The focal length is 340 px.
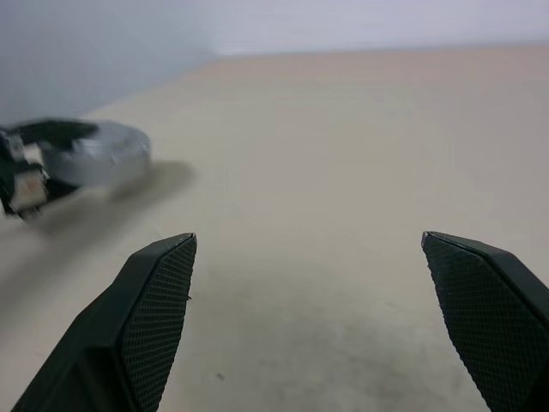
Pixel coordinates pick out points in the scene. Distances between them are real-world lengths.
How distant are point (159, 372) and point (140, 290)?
0.02m

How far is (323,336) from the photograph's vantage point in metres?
0.17

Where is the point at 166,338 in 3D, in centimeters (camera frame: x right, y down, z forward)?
(-2.4, 3.1, 7.8)

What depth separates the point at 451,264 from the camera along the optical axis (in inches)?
3.45

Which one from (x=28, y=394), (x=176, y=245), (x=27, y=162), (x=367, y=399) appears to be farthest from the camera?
(x=27, y=162)

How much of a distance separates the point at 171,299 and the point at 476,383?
7.4 centimetres

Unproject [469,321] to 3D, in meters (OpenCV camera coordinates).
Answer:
(0.047, 0.027, 0.080)

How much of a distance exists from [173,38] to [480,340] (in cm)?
95.3

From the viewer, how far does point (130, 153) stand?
0.29 metres

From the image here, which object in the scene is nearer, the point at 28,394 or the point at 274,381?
the point at 28,394

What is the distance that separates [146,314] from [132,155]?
0.835 feet

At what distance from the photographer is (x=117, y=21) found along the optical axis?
860mm

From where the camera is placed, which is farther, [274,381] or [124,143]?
[124,143]

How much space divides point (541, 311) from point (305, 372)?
117 millimetres

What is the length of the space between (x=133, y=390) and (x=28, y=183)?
25.2 centimetres

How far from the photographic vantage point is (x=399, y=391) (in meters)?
0.14

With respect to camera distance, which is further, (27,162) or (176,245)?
(27,162)

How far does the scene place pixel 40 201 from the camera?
0.27m

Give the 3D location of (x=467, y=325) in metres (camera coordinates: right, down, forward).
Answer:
(0.048, 0.029, 0.080)

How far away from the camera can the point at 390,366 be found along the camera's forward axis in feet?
0.50

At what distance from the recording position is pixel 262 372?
15.9cm

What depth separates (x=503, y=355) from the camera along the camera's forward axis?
6.8 centimetres

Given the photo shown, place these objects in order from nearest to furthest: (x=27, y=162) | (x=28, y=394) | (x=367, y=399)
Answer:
(x=28, y=394) → (x=367, y=399) → (x=27, y=162)
